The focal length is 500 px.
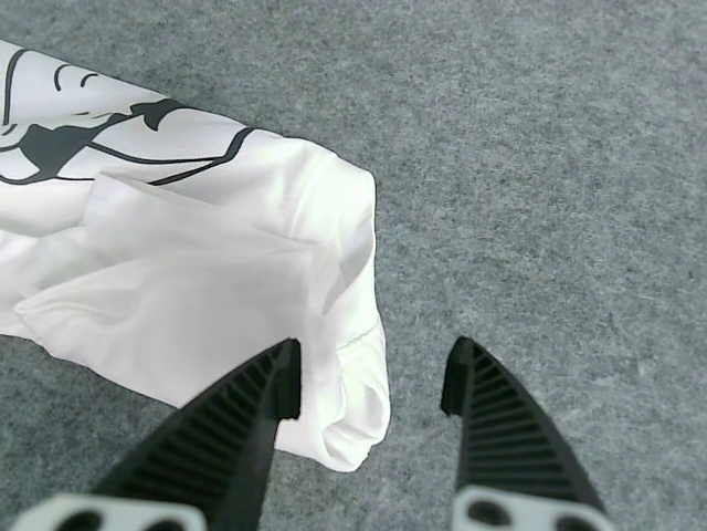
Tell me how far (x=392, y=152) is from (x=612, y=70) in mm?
123

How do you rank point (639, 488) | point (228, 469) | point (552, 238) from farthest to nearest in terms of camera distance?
point (552, 238), point (639, 488), point (228, 469)

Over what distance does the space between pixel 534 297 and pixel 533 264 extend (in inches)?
0.58

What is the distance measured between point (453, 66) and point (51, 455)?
25.3 cm

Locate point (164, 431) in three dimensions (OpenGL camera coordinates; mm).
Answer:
(-35, -30, -89)

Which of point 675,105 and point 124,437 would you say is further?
point 675,105

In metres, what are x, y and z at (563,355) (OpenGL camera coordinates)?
(0.086, -0.038, -0.212)

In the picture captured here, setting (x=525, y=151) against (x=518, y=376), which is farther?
(x=525, y=151)

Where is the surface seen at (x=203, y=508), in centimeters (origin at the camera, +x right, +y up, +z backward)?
(-2.5, -3.8, -7.9)

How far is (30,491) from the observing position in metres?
0.194

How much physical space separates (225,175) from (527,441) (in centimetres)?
15.5

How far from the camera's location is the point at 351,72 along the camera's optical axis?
0.255m

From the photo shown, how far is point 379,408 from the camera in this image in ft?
0.588

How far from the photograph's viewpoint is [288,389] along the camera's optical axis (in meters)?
0.115

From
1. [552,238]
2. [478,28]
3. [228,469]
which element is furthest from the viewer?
[478,28]

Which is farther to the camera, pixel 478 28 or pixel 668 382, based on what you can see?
pixel 478 28

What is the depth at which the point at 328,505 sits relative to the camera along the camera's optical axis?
19.3 centimetres

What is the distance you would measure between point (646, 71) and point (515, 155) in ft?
0.286

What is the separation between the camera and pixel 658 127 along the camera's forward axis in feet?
0.809

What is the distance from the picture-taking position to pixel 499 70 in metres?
0.256

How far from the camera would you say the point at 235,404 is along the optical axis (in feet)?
0.327

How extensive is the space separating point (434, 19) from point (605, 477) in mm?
232

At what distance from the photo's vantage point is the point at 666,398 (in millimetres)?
207
